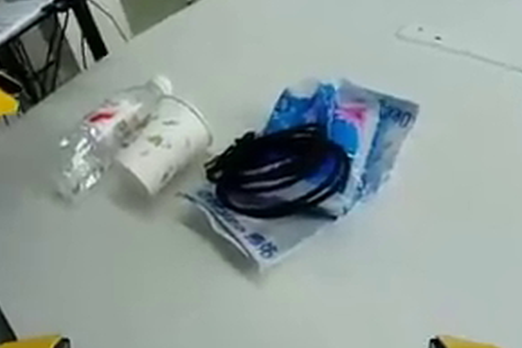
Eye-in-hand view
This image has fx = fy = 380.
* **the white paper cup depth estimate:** 332mm
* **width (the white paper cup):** 50mm
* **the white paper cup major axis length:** 83mm
